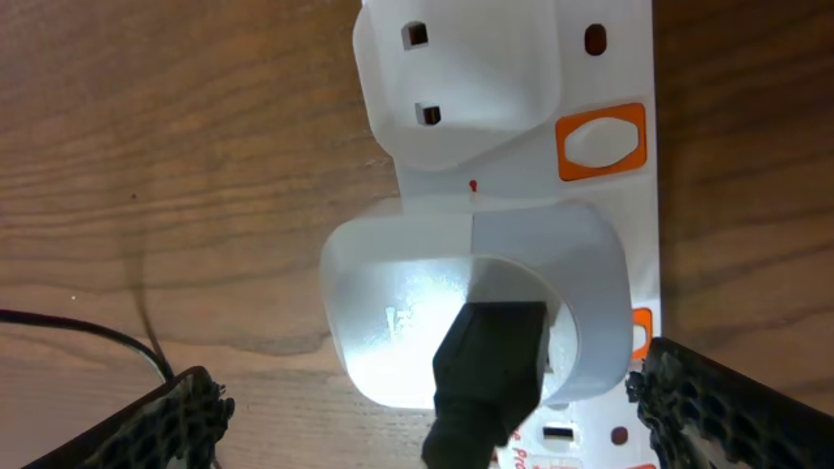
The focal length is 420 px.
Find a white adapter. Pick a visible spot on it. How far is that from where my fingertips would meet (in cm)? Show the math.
Where the fingertips would meet: pixel (412, 387), depth ≈ 9.5 cm
White adapter: pixel (508, 84), depth ≈ 9.4 cm
Forward = object depth − fingertip depth = 9.4 − 9.5 = -0.1 cm
Right of the fingertips ≈ 2.2 cm
Down from the fingertips ≈ -6.8 cm
Distance = √(forward² + right² + down²) = √((-0.1)² + 2.2² + (-6.8)²) = 7.1 cm
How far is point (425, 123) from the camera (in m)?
0.103
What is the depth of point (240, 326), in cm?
18.7
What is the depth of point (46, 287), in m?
0.221
